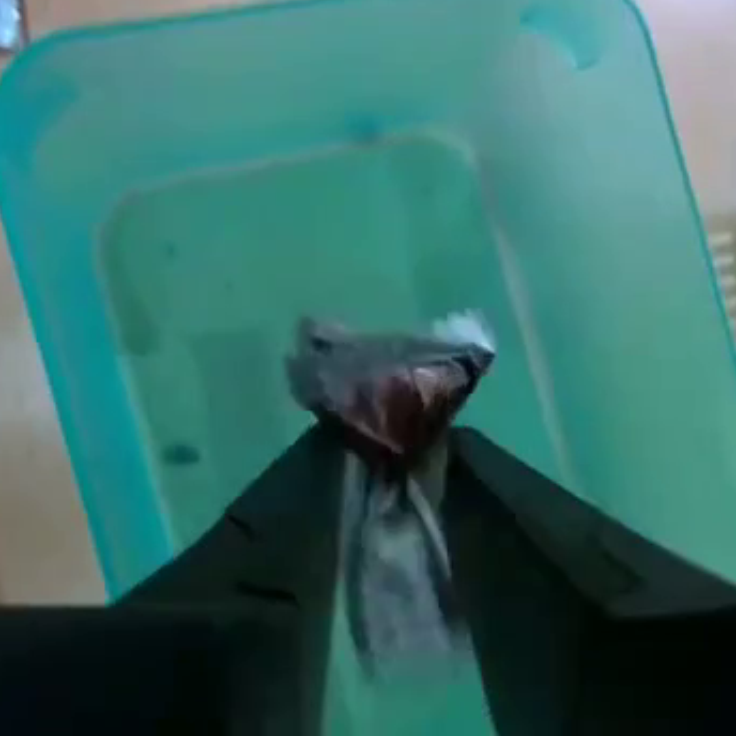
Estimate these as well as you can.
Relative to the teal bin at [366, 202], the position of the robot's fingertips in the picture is lower.
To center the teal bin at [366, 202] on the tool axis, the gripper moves 0.4 cm to the left and 2.6 cm up.
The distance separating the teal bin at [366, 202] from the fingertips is 9.9 cm.
